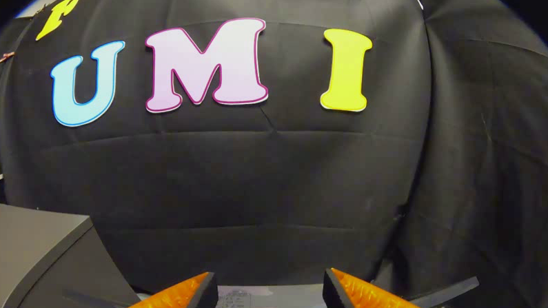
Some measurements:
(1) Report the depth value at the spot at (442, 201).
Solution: 49.5 cm.
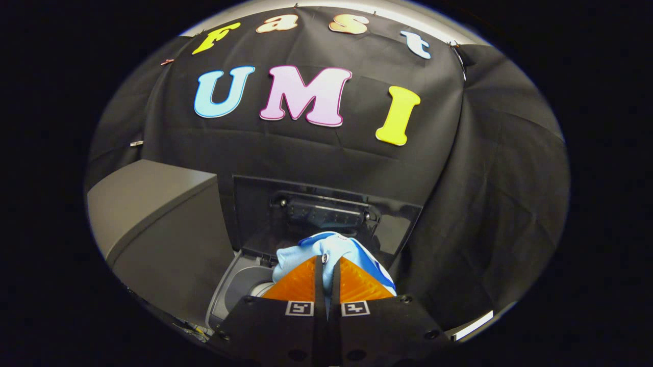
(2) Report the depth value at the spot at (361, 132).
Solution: 62.6 cm.
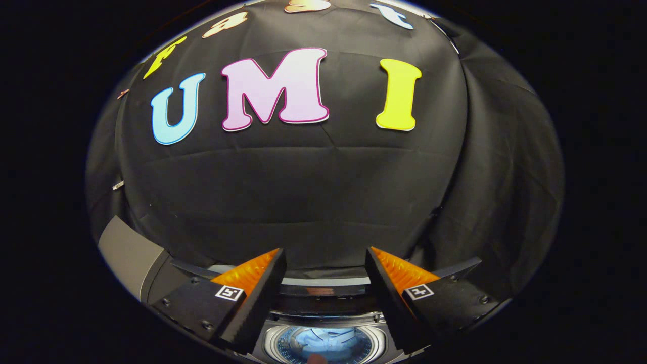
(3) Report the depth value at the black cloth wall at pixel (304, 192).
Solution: 54.8 cm.
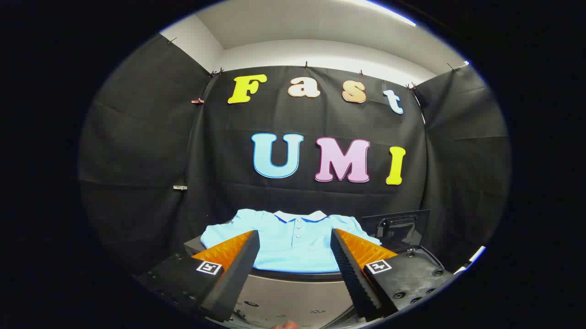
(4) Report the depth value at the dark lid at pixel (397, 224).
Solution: 41.9 cm.
